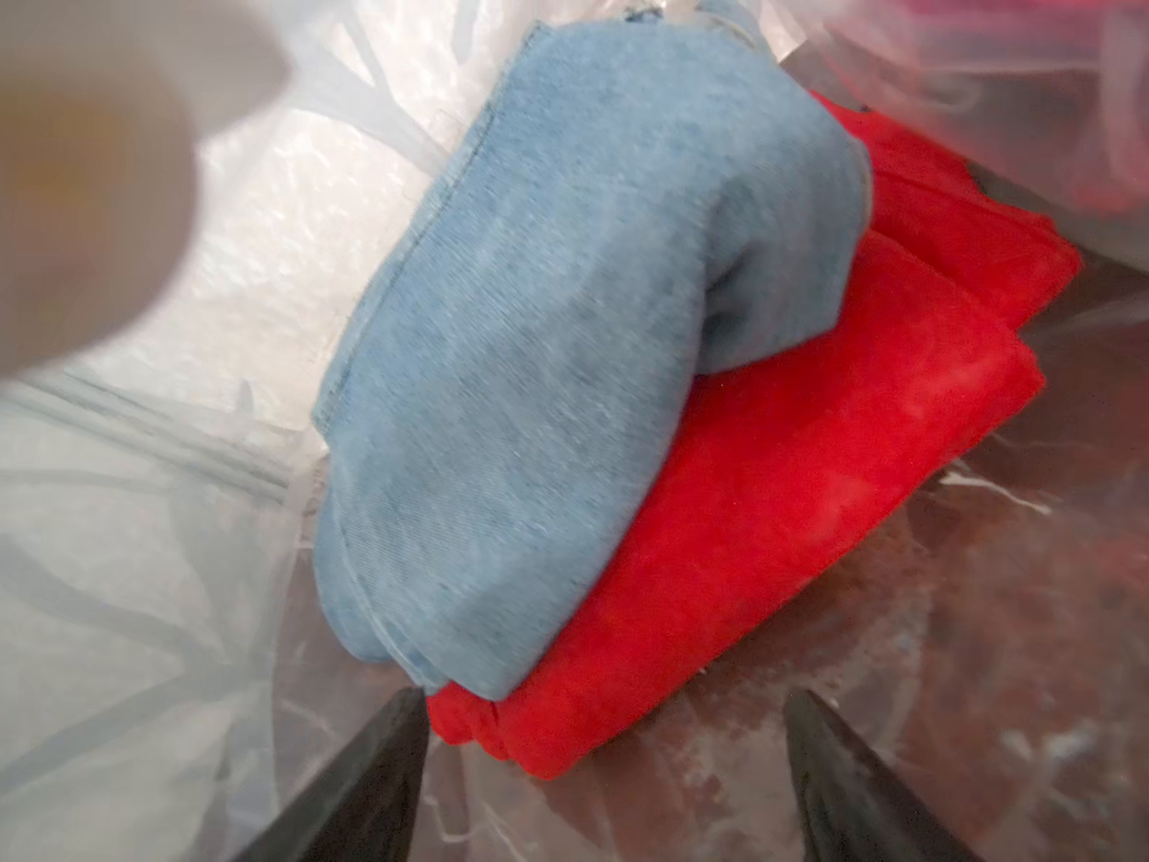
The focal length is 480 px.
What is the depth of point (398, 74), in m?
0.32
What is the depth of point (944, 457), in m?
0.13
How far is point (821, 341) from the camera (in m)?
0.14
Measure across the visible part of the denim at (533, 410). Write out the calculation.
Actual size ≈ 24.7 cm
Opposite edges: (373, 660), (762, 53)
Apparent size = sqrt((762 - 373)^2 + (660 - 53)^2) = 721 px
